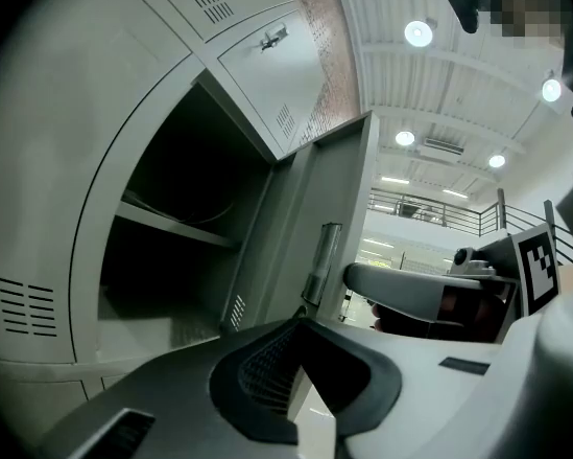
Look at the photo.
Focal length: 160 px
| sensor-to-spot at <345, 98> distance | 83 inches |
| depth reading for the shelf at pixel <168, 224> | 9 inches |
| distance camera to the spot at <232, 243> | 14 inches |
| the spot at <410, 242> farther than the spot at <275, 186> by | 130 inches |
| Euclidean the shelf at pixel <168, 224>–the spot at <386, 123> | 240 inches |
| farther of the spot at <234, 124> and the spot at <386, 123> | The spot at <386, 123> |
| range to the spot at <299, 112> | 15 inches |
